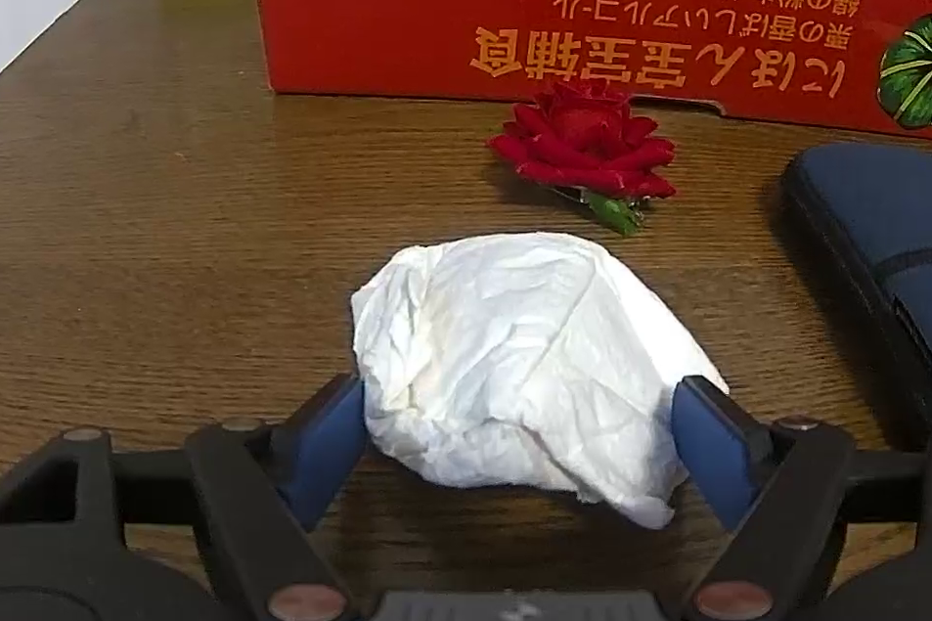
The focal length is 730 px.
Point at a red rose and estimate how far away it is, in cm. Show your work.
Pixel: (584, 148)
Edge pixels: (509, 120), (671, 161)
Apparent size = √((671 - 509)² + (161 - 120)²) = 167 px
True size ≈ 5.3 cm
Distance from the camera = focal length × true size / apparent size = 730 × 5.3 / 167 = 23.2 cm
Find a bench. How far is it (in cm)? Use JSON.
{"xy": [88, 197], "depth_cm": 22.9}
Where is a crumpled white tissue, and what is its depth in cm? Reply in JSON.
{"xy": [528, 363], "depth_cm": 13.2}
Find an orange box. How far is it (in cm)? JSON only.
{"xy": [626, 40], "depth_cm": 27.0}
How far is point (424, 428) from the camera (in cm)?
12.7
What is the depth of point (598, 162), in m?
0.218
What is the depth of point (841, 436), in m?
0.096
